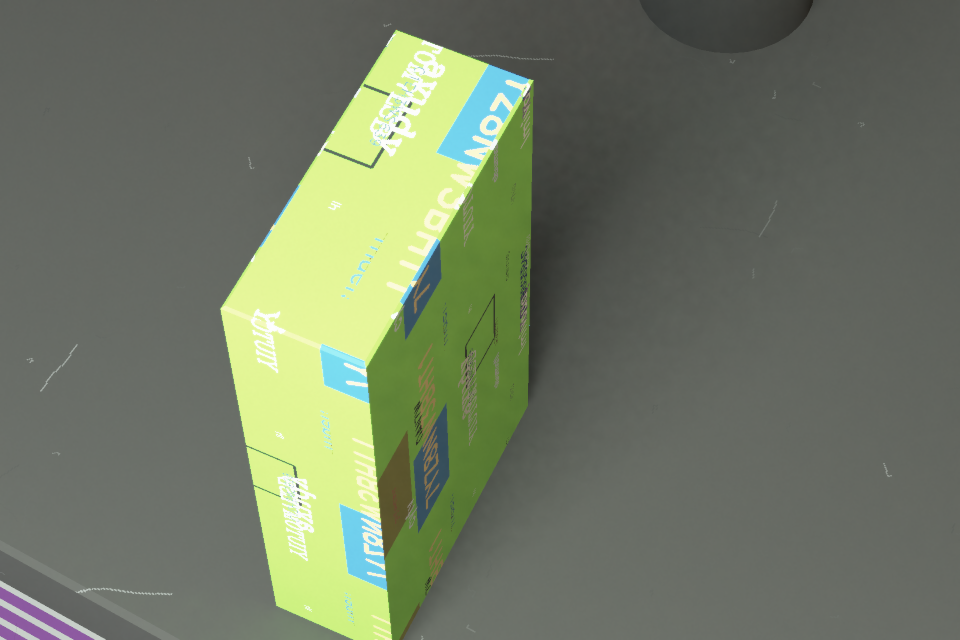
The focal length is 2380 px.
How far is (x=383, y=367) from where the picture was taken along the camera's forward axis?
545 mm

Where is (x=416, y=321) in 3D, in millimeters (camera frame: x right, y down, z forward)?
(-15, 0, 557)

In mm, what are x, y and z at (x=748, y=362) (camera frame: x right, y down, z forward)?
(81, 13, 716)

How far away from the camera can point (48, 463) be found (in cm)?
69.9

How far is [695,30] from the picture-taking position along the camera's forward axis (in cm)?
77.3

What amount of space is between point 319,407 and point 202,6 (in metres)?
0.270

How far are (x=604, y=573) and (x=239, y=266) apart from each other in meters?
0.152

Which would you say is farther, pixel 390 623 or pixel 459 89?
pixel 390 623

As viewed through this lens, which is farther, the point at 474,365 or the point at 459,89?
the point at 474,365

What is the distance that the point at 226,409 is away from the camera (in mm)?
709

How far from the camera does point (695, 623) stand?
0.670m

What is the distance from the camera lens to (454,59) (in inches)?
22.71

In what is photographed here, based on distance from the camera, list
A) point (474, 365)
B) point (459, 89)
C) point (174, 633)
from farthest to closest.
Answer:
point (174, 633) → point (474, 365) → point (459, 89)

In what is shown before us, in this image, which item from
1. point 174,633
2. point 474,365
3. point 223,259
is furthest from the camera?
point 223,259

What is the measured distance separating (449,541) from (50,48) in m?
0.228

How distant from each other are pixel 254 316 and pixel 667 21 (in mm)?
282

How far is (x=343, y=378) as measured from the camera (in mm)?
541

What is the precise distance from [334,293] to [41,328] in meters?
0.209

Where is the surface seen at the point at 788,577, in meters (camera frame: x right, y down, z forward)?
(0.088, 0.073, 0.678)

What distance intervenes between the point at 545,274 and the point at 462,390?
0.117 m

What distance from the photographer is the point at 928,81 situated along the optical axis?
0.772 m

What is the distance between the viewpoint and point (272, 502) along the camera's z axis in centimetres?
61.6
